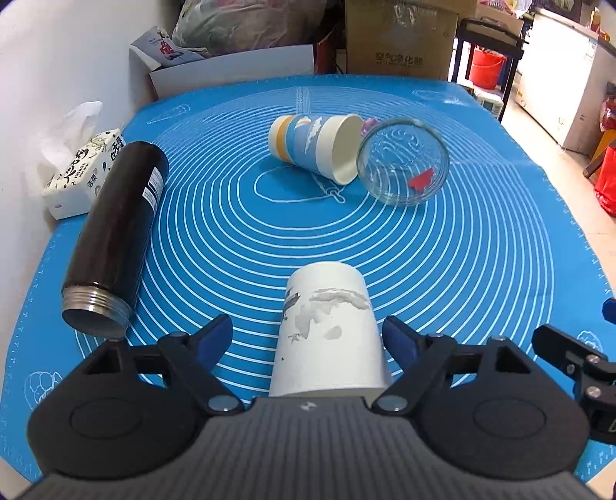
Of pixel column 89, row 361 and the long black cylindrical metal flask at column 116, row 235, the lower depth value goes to pixel column 89, row 361.
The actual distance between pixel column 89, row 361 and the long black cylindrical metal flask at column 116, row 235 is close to 0.154 m.
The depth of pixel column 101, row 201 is 0.202 m.
